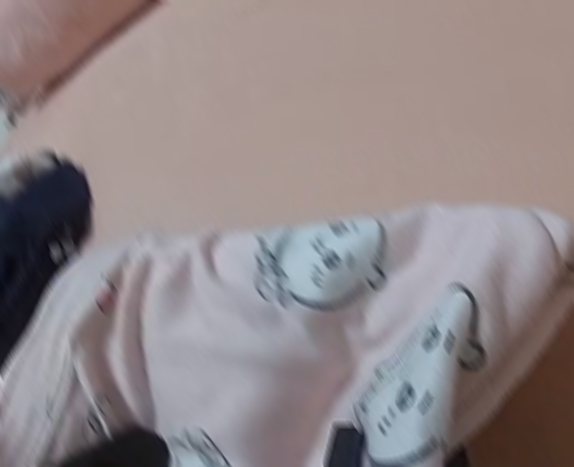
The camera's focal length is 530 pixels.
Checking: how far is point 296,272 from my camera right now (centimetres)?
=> 17.3
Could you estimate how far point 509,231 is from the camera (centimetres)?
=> 14.0
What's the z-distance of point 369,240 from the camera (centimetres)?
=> 16.6
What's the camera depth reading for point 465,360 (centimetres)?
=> 12.2
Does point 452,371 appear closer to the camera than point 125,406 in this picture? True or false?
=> true
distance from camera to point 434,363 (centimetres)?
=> 11.7
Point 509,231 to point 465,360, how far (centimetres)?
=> 4.2
